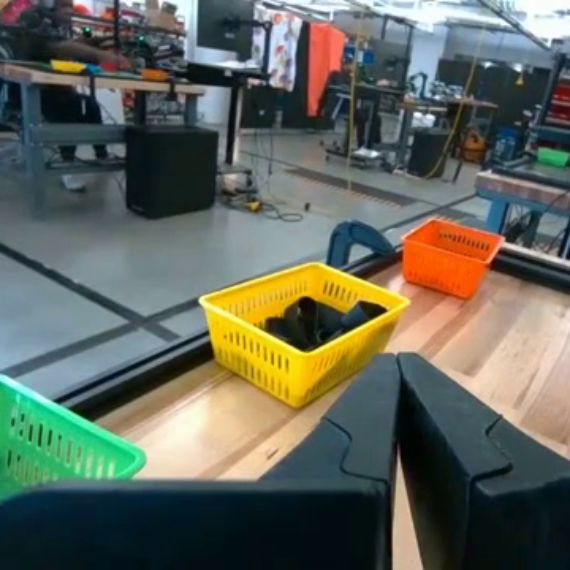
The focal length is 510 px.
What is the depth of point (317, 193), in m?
4.680
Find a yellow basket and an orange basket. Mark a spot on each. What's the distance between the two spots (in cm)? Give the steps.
Yellow basket: pixel (295, 374), depth ≈ 36.0 cm
Orange basket: pixel (433, 254), depth ≈ 63.0 cm
Difference across the image ≈ 17.2 cm
Depth difference = 63.0 − 36.0 = 27.0 cm
Straight-line distance = √(difference across the image² + depth difference²) = √(17.2² + 27.0²) = 32.0 cm
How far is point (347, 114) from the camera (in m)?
5.657
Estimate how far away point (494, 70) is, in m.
5.066
